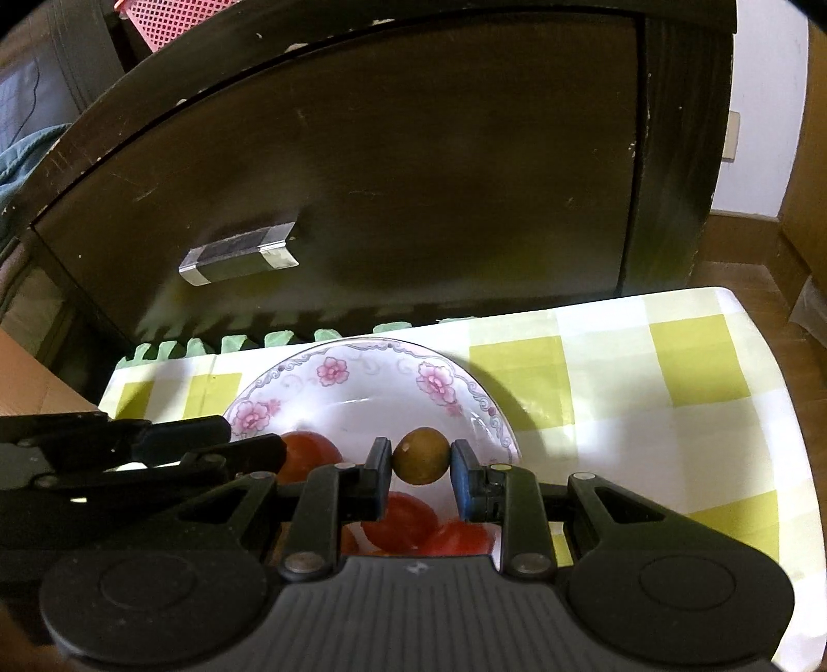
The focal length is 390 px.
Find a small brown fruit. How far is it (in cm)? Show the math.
Pixel: (420, 463)
Endpoints: (402, 480), (442, 434)
Size in the image = √((442 - 402)² + (480 - 434)²) = 61 px
Real size ≈ 2.3 cm
Distance = focal length · real size / size in the image = 390 · 2.3 / 61 = 14.7 cm
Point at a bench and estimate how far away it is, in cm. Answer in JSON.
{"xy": [672, 372], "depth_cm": 18.1}
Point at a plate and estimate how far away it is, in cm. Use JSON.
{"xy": [362, 383], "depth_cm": 22.0}
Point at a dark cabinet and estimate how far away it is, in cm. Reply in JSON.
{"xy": [414, 181], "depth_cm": 17.3}
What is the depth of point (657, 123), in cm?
12.1
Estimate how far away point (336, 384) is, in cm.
22.3
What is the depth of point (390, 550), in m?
0.153
